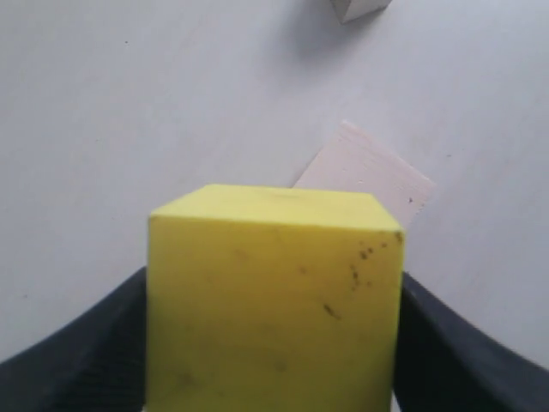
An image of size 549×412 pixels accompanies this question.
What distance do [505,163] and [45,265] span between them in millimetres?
405

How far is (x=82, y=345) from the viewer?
76mm

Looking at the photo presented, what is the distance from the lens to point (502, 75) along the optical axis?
0.39 metres

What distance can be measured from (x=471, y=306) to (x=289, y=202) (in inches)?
12.09

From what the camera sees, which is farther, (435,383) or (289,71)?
(289,71)

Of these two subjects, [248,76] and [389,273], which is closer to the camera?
[389,273]

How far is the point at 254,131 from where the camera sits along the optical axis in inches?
14.68

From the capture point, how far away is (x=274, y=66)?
381mm

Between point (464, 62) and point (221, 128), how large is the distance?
0.23m

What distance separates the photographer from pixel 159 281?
97 millimetres

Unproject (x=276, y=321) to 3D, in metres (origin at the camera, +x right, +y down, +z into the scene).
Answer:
(0.001, 0.030, 0.095)

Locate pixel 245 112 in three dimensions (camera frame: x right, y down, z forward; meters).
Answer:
(-0.024, -0.067, 0.375)

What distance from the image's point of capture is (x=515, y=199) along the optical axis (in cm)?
37.5

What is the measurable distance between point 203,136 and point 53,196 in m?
0.14

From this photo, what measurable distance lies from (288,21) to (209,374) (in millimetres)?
348

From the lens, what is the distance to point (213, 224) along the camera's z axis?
0.09 metres

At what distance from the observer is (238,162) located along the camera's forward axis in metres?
0.37

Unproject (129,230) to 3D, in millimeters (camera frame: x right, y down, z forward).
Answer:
(-122, 37, 358)

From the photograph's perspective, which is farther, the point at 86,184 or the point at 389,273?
the point at 86,184

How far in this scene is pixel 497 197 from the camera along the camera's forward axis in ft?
1.23

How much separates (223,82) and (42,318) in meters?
0.25
